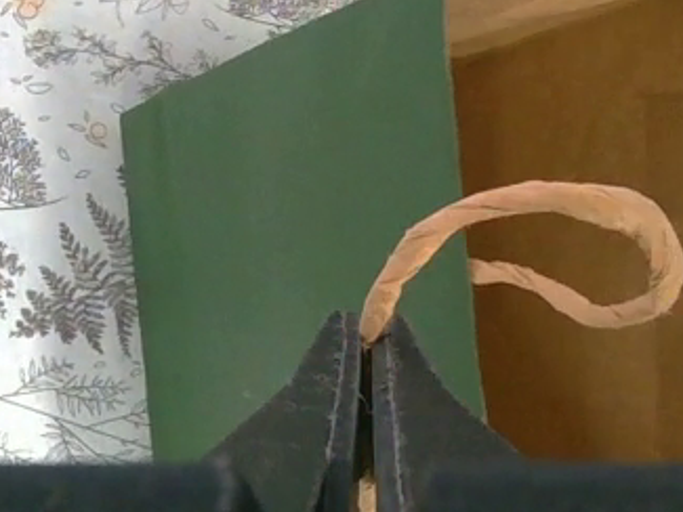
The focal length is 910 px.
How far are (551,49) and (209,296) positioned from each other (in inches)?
5.86

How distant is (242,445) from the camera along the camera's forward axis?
0.297 feet

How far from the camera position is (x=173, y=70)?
1.438ft

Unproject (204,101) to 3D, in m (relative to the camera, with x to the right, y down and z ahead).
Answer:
(-0.047, -0.054, 0.315)

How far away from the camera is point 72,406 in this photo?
0.42 metres

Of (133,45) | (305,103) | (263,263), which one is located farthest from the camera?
(133,45)

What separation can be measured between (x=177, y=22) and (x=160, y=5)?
0.036 ft

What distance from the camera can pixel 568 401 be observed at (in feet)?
1.01

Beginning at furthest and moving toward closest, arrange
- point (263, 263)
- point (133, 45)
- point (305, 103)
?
point (133, 45) → point (263, 263) → point (305, 103)

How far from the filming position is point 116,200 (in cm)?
42.8

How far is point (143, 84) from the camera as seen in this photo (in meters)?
0.43

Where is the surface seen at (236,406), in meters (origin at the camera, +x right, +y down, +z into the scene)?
(-0.035, 0.050, 0.307)

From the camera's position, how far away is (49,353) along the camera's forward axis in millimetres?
416

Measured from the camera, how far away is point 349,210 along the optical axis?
0.23 meters

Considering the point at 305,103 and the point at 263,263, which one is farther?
the point at 263,263

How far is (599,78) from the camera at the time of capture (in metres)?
0.29

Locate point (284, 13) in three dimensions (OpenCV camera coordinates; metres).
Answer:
(-0.029, -0.125, 0.461)

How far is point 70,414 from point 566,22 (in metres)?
0.28

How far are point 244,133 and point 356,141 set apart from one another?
0.07 metres

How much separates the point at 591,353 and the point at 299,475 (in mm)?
235

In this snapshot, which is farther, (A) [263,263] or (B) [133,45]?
(B) [133,45]

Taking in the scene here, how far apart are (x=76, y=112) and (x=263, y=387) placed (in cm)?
20.0
